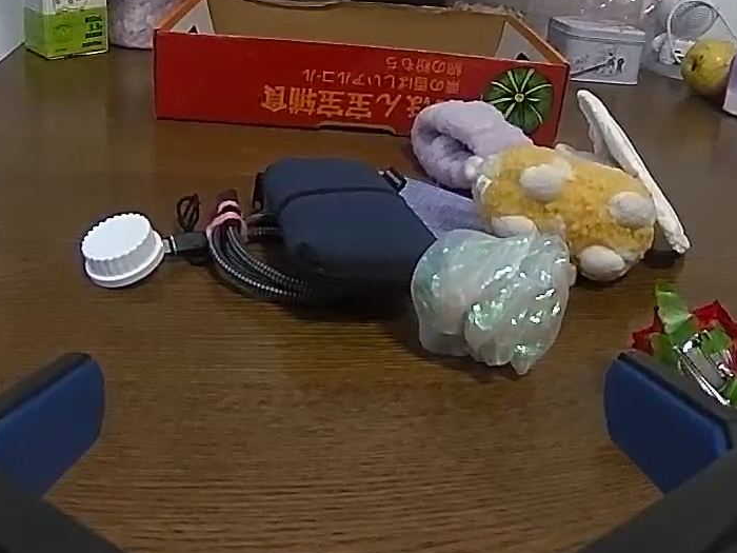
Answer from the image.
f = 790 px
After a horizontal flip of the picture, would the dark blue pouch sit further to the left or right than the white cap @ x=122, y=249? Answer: Left.
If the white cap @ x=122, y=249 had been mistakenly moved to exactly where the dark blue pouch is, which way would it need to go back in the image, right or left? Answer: Left.
